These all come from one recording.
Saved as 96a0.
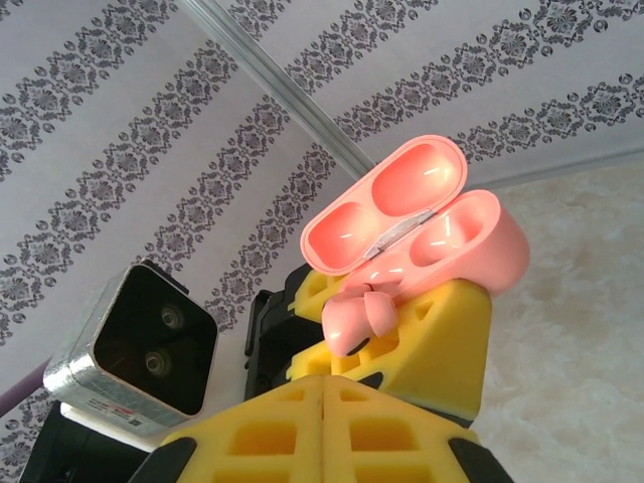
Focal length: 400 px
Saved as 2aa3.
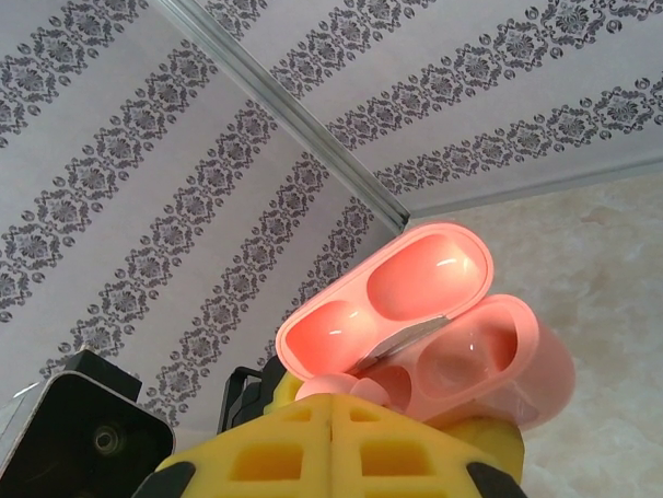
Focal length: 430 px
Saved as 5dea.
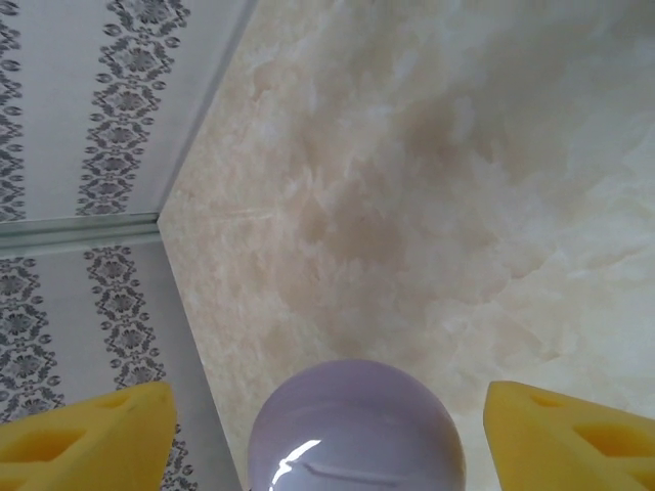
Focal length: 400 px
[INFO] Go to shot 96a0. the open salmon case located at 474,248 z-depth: 10.5 cm
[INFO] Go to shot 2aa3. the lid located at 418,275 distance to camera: 10.1 cm
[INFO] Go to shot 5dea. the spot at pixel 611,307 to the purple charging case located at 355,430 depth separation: 9.4 cm
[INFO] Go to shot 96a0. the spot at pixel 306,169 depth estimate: 81.0 cm
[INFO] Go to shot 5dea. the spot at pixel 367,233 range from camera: 29.6 cm
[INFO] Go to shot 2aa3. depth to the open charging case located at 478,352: 9.5 cm
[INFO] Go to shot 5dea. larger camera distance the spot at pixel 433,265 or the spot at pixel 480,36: The spot at pixel 433,265
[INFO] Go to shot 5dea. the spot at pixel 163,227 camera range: 63.1 cm
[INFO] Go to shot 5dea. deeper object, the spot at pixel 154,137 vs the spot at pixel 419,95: The spot at pixel 154,137
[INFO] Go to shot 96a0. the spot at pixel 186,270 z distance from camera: 67.0 cm
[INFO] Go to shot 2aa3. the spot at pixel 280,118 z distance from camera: 78.1 cm
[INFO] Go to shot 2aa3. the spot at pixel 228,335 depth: 70.1 cm
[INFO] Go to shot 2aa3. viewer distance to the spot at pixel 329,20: 59.8 cm
